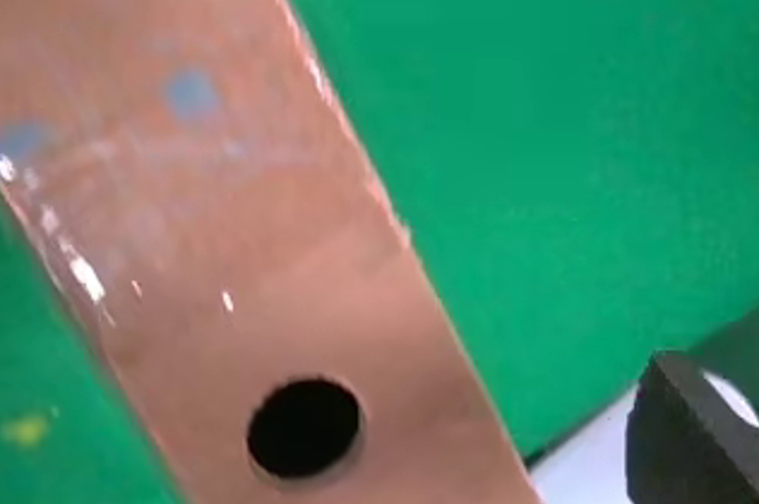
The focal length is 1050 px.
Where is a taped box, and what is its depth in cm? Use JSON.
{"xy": [92, 15], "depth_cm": 14.4}
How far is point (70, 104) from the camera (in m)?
0.146
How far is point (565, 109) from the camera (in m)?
0.409
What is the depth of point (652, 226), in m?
0.435
